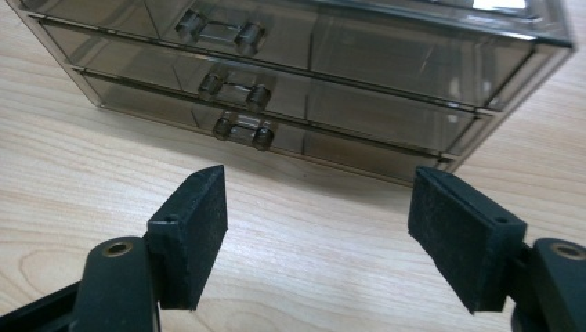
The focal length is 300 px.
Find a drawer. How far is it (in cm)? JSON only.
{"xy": [379, 161], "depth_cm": 16.9}
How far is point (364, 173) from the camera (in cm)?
18.4
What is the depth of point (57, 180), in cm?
18.5
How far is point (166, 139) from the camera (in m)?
0.199
